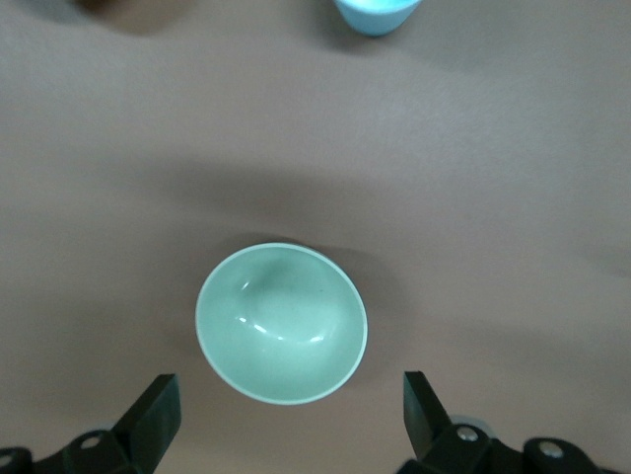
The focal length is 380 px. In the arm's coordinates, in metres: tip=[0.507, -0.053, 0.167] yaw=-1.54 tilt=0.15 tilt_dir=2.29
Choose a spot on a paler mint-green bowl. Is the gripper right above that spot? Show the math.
Paler mint-green bowl: at (281, 323)
Where the gripper would land: (325, 269)
Error right in the image ≈ -0.041 m
Error up in the image ≈ -0.053 m
Image right, in the arm's axes = (cos(yaw), sin(yaw)) = (cos(-1.54), sin(-1.54)) = (0.031, -1.000)
Image up, in the arm's axes = (-sin(yaw), cos(yaw)) = (1.000, 0.031)
Move = error right · image right + error up · image up = -0.041 · (0.031, -1.000) + (-0.053) · (1.000, 0.031) = (-0.054, 0.039) m
New position = tip + move = (0.507, -0.053) + (-0.054, 0.039) = (0.453, -0.014) m
Distance to move = √((-0.054)² + 0.039²) = 0.067 m
Lined up (within 0.02 m)? 0.067 ≥ 0.02, so no
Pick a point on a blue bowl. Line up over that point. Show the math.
Blue bowl: at (369, 17)
Where the gripper would land: (325, 269)
Error right in the image ≈ 0.033 m
Error up in the image ≈ 0.178 m
Image right, in the arm's axes = (cos(yaw), sin(yaw)) = (cos(-1.54), sin(-1.54)) = (0.031, -1.000)
Image up, in the arm's axes = (-sin(yaw), cos(yaw)) = (1.000, 0.031)
Move = error right · image right + error up · image up = 0.033 · (0.031, -1.000) + 0.178 · (1.000, 0.031) = (0.179, -0.027) m
New position = tip + move = (0.507, -0.053) + (0.179, -0.027) = (0.686, -0.080) m
Distance to move = √(0.179² + (-0.027)²) = 0.181 m
Lined up before moving (within 0.02 m)? 0.181 ≥ 0.02, so no
